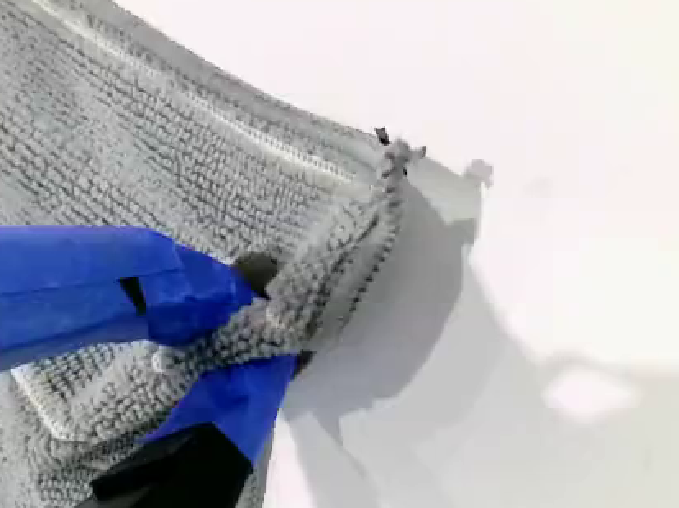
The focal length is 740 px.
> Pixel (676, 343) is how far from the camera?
The camera is 11.2 cm from pixel (676, 343).
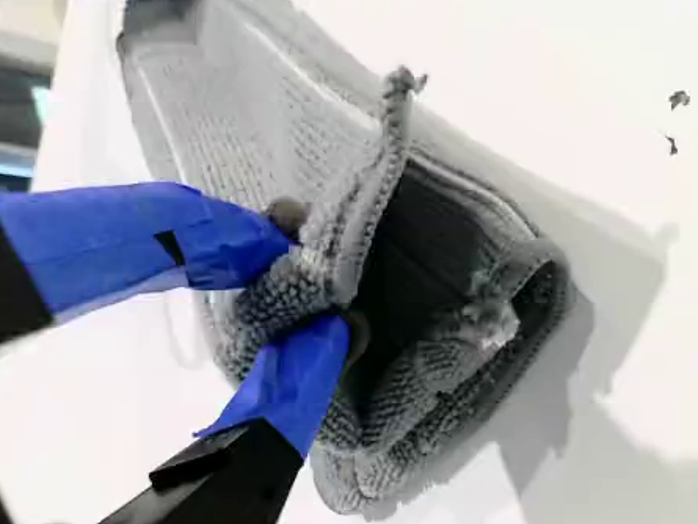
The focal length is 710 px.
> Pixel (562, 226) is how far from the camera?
The camera is 16.3 cm from pixel (562, 226).
